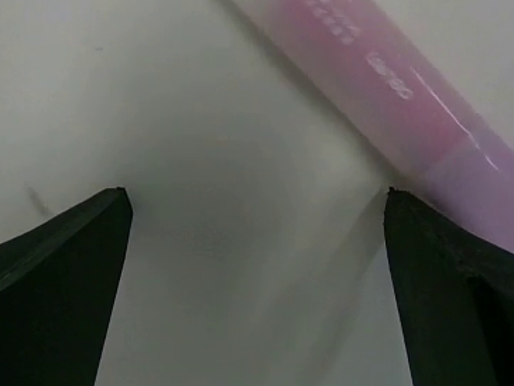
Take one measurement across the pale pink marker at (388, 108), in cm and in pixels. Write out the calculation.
Physical span ≈ 2.4 cm
Edge pixels: (363, 133), (432, 67)
Apparent span = √((432 − 363)² + (133 − 67)²) = 95 px
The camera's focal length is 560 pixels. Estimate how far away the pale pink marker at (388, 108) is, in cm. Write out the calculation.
Depth = focal length × physical span ÷ apparent span = 560 × 2.4 ÷ 95 = 14.1 cm
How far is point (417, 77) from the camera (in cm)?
13.9
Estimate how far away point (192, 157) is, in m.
0.15
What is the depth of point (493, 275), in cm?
8.7
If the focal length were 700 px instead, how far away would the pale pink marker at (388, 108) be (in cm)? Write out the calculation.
Depth = focal length × physical span ÷ apparent span = 700 × 2.4 ÷ 95 = 17.7 cm
